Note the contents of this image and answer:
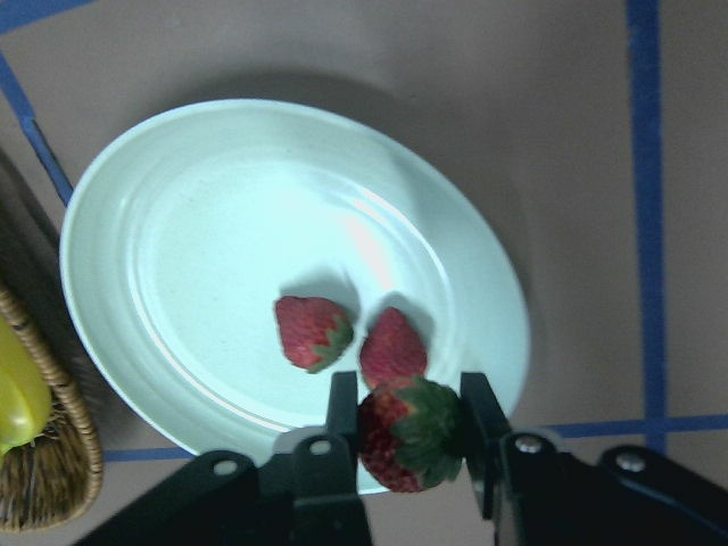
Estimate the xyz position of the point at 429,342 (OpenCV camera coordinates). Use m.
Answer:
(0.026, 0.033, 0.245)

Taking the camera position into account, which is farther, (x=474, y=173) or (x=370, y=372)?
(x=370, y=372)

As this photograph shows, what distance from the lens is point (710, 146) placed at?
0.629 ft

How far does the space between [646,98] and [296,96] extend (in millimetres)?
128

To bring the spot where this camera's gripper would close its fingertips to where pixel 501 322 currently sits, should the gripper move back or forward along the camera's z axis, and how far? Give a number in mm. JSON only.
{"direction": "forward", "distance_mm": 64}

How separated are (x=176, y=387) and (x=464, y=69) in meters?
0.206

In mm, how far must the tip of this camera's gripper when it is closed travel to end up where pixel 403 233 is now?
81

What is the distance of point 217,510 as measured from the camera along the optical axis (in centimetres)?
9.6

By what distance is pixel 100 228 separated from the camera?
23.0cm

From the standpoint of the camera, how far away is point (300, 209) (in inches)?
8.82

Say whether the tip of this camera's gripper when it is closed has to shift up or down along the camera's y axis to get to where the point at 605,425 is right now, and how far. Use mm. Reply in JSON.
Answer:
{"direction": "down", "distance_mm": 39}

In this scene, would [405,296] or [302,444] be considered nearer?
[302,444]

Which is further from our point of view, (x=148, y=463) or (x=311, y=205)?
(x=148, y=463)

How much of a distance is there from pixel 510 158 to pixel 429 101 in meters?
0.038

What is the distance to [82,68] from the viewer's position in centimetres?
21.3

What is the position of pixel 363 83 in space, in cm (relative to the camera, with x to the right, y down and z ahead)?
(-0.4, -7.0, 19.9)

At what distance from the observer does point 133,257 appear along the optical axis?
244mm

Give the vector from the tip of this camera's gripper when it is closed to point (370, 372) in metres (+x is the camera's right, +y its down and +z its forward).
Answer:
(-0.013, 0.007, 0.081)

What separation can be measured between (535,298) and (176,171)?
0.162 meters

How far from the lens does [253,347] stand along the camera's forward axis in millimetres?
266

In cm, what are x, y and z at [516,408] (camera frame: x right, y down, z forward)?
(7.3, 7.0, 26.8)

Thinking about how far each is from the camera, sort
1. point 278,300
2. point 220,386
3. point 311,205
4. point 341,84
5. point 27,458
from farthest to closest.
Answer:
point 27,458, point 220,386, point 278,300, point 311,205, point 341,84

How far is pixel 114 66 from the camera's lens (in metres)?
0.211

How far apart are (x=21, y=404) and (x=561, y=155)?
0.292 metres

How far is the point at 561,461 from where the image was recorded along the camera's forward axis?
0.103 m

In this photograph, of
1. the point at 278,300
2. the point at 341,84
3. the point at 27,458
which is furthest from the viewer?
the point at 27,458

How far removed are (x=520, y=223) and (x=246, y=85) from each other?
0.122 metres
